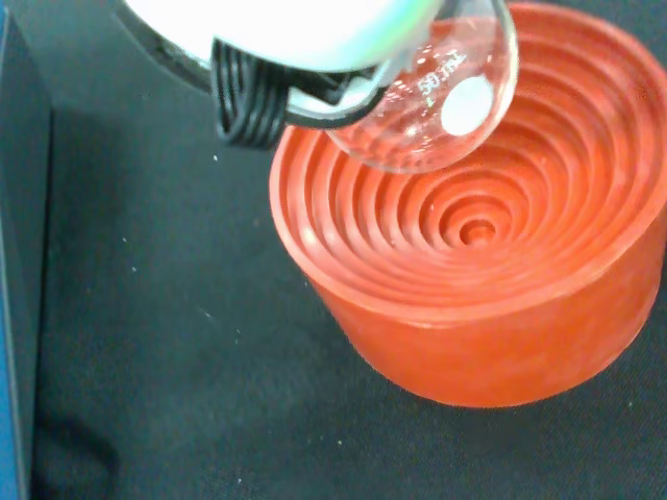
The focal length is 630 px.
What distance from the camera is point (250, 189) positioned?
0.240 metres

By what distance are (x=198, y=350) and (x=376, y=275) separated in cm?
8.4

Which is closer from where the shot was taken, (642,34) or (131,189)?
(642,34)

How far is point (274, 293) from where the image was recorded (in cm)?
20.9

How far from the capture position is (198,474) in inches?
7.17

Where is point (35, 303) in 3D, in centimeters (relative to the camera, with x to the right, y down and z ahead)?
(-10.7, 1.9, 22.8)

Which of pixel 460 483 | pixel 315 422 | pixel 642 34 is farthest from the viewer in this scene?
pixel 642 34

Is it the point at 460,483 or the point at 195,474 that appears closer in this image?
the point at 460,483

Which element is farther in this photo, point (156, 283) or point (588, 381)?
point (156, 283)

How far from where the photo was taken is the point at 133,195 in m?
0.258

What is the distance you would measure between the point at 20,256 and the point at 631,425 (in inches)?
7.65

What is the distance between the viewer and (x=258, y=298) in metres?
0.210

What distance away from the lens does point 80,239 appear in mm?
254

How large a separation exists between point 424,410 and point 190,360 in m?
0.078

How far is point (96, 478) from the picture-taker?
19.2cm

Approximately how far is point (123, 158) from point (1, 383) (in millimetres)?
122

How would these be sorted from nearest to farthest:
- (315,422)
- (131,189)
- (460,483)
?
1. (460,483)
2. (315,422)
3. (131,189)

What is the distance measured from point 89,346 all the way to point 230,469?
0.075 metres

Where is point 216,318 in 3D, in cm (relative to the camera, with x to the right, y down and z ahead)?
(-4.0, 2.2, 21.1)

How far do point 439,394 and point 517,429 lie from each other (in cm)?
2.2

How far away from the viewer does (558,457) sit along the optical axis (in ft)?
0.509

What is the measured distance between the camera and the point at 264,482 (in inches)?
6.88

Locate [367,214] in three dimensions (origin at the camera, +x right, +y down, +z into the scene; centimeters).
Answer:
(0.8, -1.0, 16.3)
